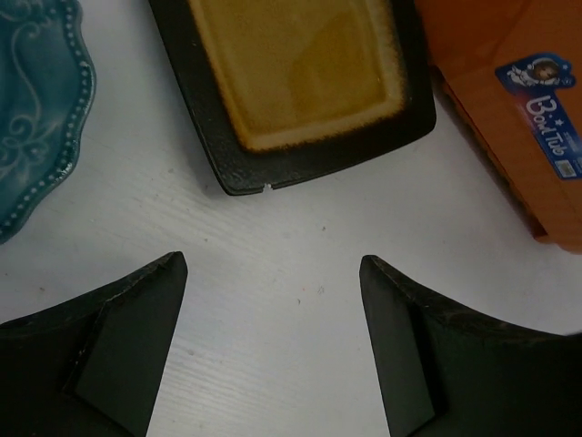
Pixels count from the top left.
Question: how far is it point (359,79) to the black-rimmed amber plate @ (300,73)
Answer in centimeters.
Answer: Approx. 5 centimeters

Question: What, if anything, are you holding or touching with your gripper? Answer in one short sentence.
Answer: I am not holding anything; the space between my fingers is empty.

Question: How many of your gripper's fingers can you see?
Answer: Two fingers

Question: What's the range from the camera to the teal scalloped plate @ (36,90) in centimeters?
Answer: Approx. 17 centimeters

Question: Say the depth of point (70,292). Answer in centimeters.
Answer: Approx. 19 centimeters

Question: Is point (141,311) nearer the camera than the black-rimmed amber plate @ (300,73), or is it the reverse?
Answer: Point (141,311)

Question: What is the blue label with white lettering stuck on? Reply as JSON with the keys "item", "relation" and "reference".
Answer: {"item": "blue label with white lettering", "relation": "on", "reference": "orange object"}

